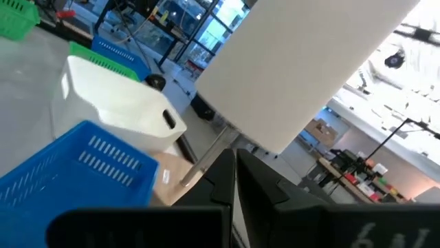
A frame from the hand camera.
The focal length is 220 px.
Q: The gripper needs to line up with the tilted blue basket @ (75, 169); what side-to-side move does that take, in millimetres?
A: 188 millimetres left.
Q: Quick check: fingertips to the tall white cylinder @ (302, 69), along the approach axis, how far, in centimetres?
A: 14.9 centimetres.
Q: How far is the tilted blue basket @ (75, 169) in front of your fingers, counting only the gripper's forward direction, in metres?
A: 0.144 metres.
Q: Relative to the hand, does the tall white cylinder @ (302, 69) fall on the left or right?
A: Right.
